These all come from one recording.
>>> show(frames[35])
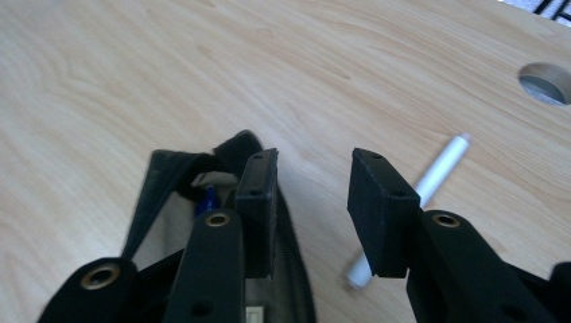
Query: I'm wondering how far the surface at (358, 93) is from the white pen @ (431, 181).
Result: The distance is about 9.8 cm.
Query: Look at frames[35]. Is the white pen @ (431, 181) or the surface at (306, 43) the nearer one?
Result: The white pen @ (431, 181), I think.
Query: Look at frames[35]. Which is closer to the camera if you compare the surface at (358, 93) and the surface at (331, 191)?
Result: The surface at (331, 191), it seems.
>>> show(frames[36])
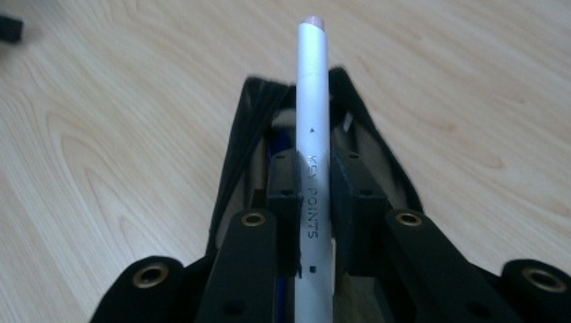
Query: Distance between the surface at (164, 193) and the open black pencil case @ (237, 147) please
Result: roughly 9.4 cm
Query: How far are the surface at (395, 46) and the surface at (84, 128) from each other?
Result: Looks like 27.0 cm.
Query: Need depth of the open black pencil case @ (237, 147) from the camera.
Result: About 14.2 cm.
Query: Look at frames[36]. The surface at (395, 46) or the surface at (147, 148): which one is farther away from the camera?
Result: The surface at (395, 46) is the more distant one.
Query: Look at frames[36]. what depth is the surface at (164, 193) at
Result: Close to 20.6 cm.
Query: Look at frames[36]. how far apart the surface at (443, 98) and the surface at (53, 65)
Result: About 33.6 cm.
